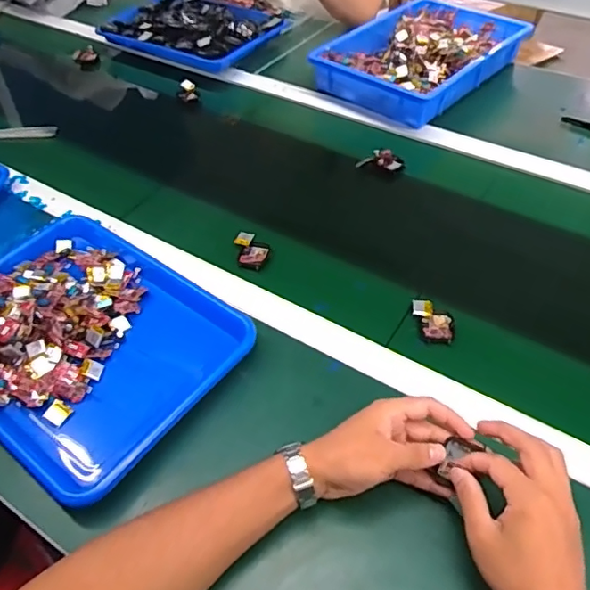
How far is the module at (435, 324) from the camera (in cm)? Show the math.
Edges: (430, 300), (430, 343)
Real span ~ 4.8 cm
Apparent span = 343 - 300 = 43 px
Focal length ~ 540 px
Distance from the camera = focal length * real span / apparent span = 540 * 4.8 / 43 = 60.3 cm
